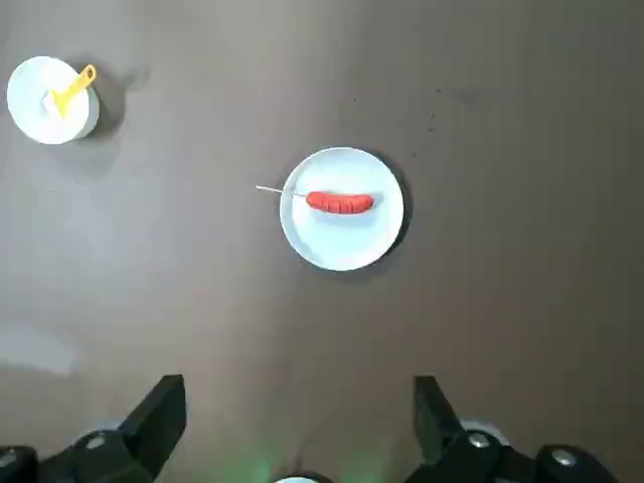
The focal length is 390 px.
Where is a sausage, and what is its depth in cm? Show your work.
Location: (340, 203)
Edges: (306, 201), (373, 205)
Apparent size = √((373 - 306)² + (205 - 201)²) = 67 px
True size ≈ 9.9 cm
Distance = focal length × true size / apparent size = 390 × 9.9 / 67 = 57.6 cm
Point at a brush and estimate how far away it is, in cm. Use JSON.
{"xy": [73, 88], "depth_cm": 54.2}
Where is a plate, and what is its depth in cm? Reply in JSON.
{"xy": [342, 248], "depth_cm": 60.6}
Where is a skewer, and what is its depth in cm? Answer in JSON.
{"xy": [271, 189], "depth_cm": 59.9}
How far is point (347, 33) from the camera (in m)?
0.557
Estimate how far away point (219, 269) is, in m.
0.625
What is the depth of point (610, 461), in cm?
64.5
